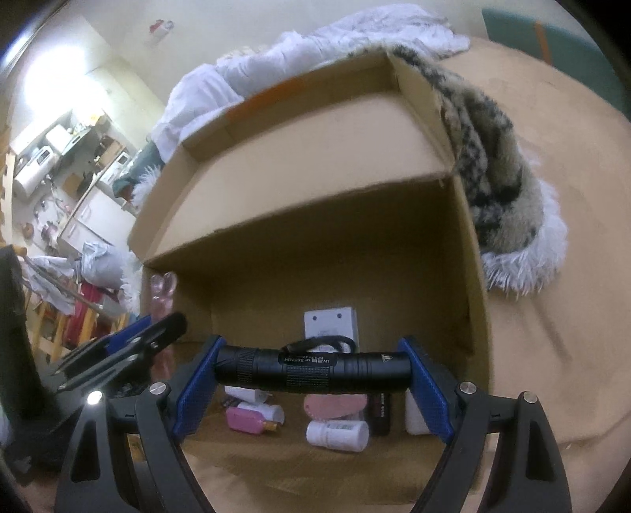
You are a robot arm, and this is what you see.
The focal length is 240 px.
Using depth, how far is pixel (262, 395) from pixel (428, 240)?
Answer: It's about 22.2 centimeters.
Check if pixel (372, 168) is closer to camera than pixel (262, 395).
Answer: Yes
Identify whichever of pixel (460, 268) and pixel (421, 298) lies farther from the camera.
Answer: Pixel (421, 298) is the more distant one.
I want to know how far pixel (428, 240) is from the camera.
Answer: Close to 19.8 centimeters.
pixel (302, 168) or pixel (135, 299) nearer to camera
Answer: Pixel (302, 168) is closer to the camera.
